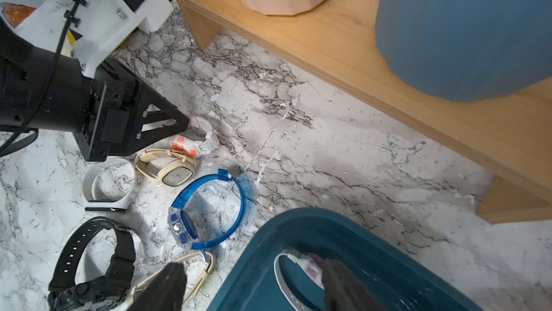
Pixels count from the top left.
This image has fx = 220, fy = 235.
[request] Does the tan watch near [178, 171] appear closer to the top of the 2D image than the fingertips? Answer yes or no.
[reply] Yes.
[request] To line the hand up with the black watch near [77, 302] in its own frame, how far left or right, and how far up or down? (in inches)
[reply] Move the gripper 5.4 in left and 3.6 in down.
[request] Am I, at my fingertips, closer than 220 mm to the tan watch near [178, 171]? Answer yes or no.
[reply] yes
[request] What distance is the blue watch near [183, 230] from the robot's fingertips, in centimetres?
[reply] Distance is 12.1 cm.
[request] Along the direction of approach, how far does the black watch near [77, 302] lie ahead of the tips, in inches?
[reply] About 1.7 in, forward only.
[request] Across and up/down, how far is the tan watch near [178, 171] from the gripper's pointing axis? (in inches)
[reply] To line the gripper up with the tan watch near [178, 171] in its own frame, it should move 3.0 in left and 1.5 in down.
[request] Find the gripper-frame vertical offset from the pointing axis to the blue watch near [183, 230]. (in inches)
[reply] The TCP, moving up or down in the gripper frame to center on the blue watch near [183, 230], needs to go 2.4 in down.
